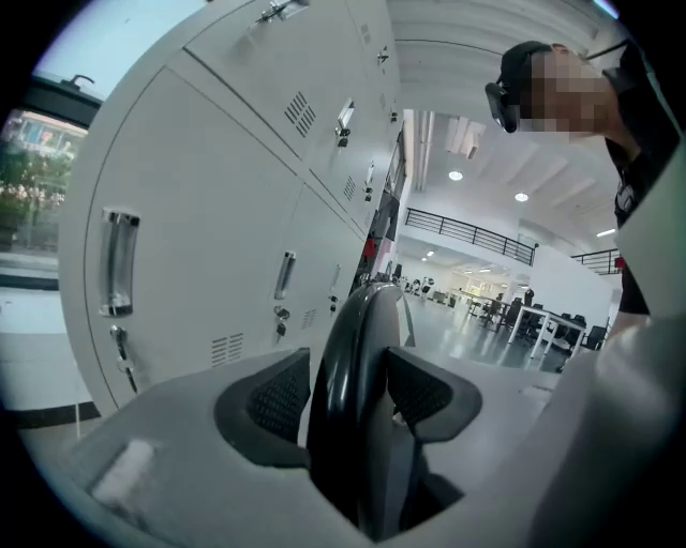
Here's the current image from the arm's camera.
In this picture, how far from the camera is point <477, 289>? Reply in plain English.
Roughly 5.43 m.
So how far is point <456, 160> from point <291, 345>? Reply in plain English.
About 7.38 m.
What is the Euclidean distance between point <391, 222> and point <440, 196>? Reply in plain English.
Just about 6.20 m.
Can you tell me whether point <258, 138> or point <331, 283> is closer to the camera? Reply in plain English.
The nearer one is point <258, 138>.
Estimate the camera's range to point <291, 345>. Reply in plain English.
Maybe 0.44 m.
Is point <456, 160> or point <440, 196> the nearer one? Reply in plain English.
Point <456, 160>, by the look of it.
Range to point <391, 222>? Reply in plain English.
1.78 m or so.
